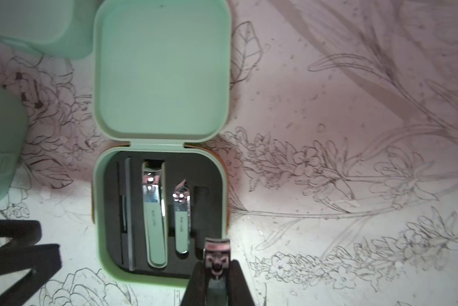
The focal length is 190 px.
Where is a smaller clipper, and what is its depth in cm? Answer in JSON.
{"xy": [182, 193], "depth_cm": 14.9}
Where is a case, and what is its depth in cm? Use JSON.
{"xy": [161, 42], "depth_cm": 15.1}
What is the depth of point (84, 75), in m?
0.162
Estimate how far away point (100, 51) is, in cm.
15.4
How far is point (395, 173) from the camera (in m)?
0.146
